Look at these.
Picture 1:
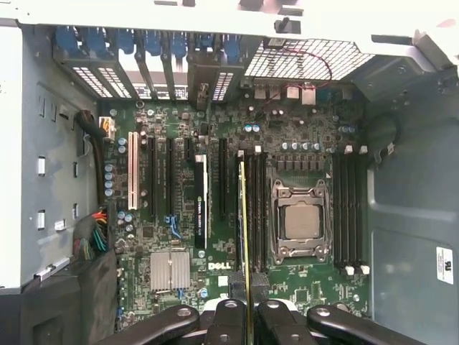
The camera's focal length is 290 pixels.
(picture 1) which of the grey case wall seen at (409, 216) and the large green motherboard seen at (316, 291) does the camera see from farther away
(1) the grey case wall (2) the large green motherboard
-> 2
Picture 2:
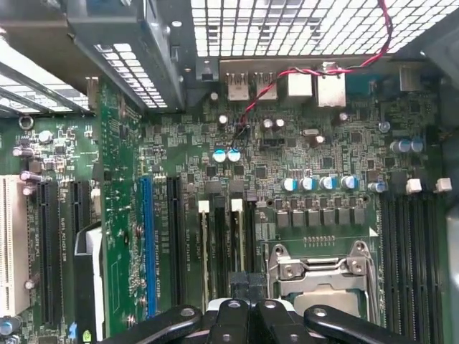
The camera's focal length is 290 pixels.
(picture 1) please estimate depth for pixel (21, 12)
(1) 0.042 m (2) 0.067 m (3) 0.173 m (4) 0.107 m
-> 3
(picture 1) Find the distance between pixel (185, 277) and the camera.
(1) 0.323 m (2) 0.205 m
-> 1
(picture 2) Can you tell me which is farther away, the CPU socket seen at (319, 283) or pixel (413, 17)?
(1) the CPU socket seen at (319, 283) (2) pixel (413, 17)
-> 1
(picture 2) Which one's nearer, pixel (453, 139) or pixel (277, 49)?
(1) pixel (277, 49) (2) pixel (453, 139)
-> 1
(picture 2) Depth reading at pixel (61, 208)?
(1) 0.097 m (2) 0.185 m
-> 2
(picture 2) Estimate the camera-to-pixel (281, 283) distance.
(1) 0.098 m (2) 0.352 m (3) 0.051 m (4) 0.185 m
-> 4
